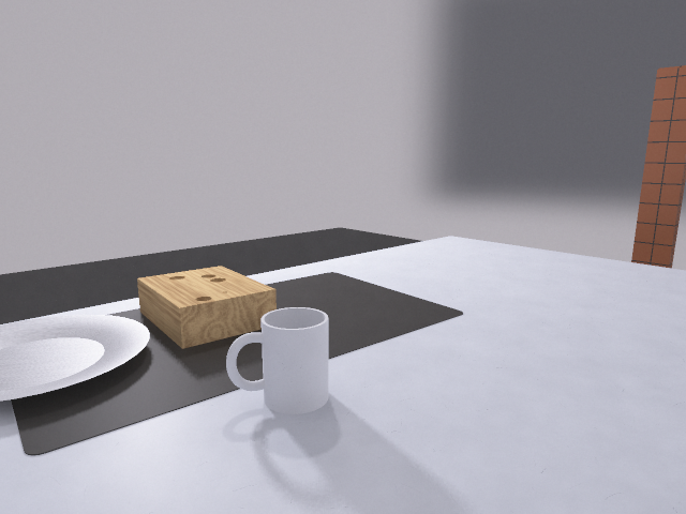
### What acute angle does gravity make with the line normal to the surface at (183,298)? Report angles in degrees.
0

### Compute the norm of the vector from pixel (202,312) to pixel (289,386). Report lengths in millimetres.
223

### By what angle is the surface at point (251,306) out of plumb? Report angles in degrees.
0

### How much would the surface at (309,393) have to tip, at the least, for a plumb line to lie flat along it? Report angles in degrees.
0

